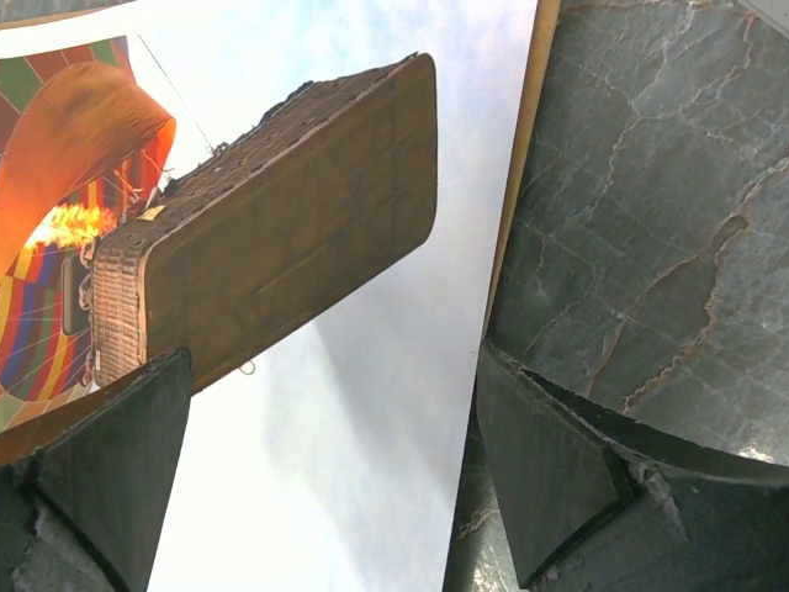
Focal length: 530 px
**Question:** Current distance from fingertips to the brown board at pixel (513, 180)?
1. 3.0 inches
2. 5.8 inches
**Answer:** 1

